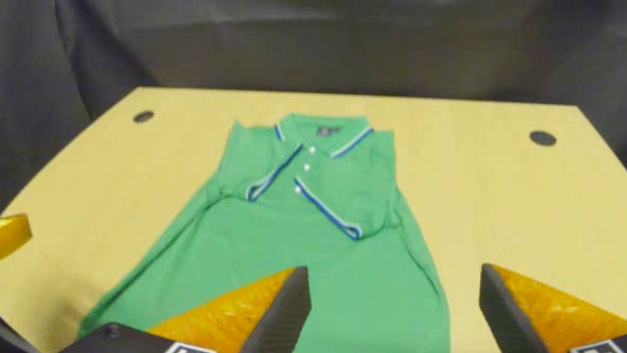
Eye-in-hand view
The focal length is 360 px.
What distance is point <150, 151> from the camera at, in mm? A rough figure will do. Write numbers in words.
six hundred forty-one millimetres
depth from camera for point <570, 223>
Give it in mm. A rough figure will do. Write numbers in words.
three hundred eighty-eight millimetres
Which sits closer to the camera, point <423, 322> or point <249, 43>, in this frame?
point <423, 322>
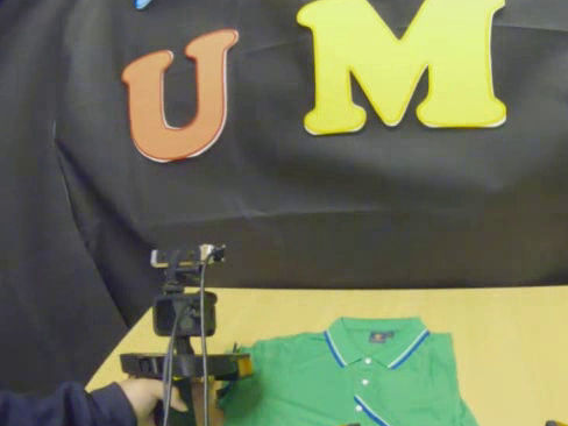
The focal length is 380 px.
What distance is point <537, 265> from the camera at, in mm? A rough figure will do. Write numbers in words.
five hundred ninety-five millimetres
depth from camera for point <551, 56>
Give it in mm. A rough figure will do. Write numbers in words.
four hundred sixty-one millimetres
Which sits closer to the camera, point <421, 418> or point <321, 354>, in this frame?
point <421, 418>
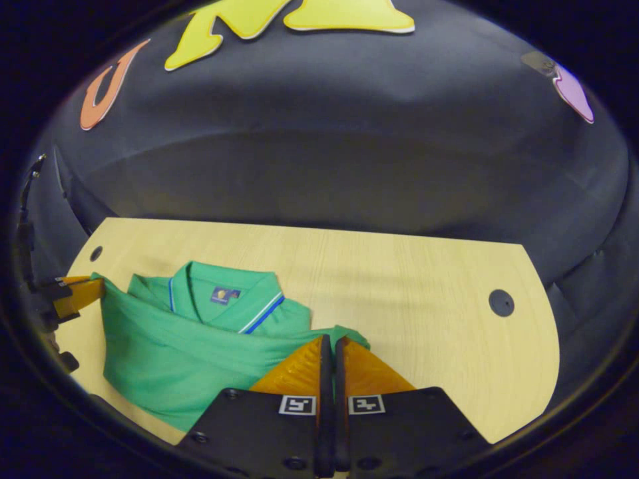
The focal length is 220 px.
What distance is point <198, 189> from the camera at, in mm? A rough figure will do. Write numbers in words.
three hundred twenty-nine millimetres
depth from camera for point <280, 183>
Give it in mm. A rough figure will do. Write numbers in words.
three hundred eight millimetres
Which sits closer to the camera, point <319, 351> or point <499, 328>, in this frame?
point <319, 351>
